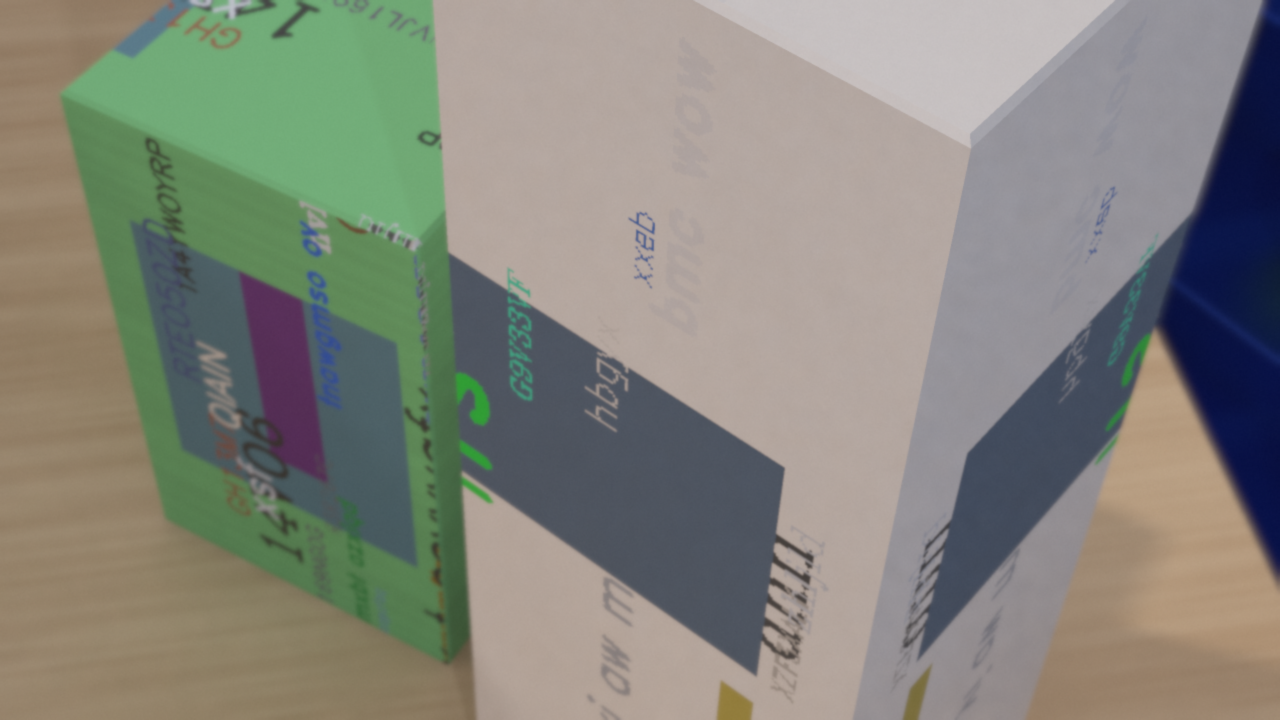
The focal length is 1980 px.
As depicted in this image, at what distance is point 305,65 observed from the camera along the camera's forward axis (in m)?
0.312

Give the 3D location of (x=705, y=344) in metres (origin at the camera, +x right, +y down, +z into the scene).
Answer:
(0.008, -0.002, 0.230)

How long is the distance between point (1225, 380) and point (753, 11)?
152.4 centimetres

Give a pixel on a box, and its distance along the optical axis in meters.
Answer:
(289, 292), 0.311 meters

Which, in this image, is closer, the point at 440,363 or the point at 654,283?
the point at 654,283

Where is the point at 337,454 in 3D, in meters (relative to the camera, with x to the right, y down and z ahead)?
(-0.051, 0.016, 0.337)

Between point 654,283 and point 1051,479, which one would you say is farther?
point 1051,479

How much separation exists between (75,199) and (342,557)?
135mm

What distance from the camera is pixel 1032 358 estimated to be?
0.238 metres

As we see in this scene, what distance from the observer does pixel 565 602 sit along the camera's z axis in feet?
0.962

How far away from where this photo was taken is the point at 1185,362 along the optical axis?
1.664 meters

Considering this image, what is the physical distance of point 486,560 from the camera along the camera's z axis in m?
0.303

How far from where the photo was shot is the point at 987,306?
0.698 ft

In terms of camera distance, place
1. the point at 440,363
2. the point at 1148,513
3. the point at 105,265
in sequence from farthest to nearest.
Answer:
the point at 1148,513, the point at 105,265, the point at 440,363

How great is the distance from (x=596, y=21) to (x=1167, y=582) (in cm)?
22.2

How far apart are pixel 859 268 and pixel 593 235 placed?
40 mm

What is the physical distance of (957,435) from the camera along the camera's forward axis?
22.9 centimetres

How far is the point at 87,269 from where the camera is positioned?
434 millimetres
